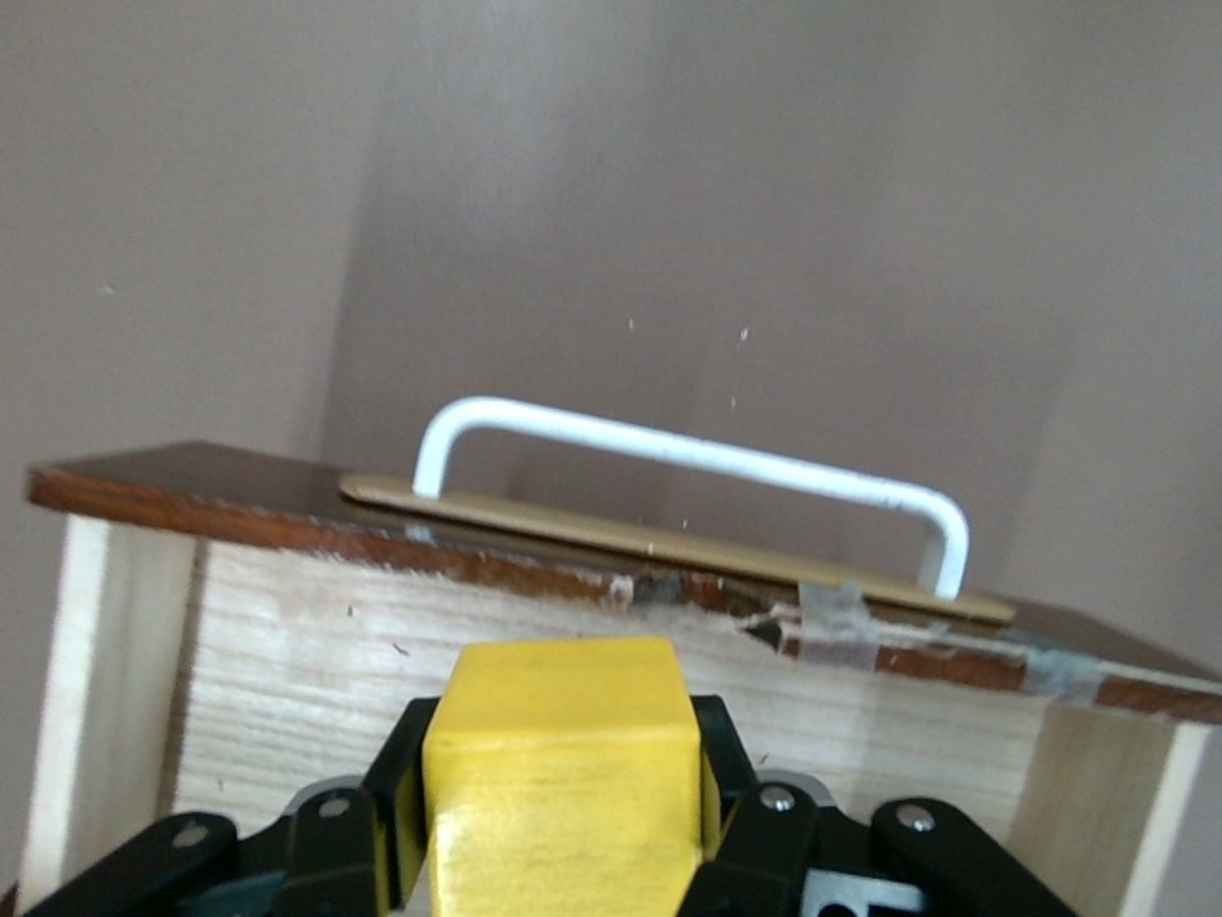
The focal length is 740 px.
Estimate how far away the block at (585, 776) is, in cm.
12.9
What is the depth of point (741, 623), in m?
0.196
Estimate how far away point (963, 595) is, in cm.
23.0
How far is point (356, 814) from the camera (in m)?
0.113
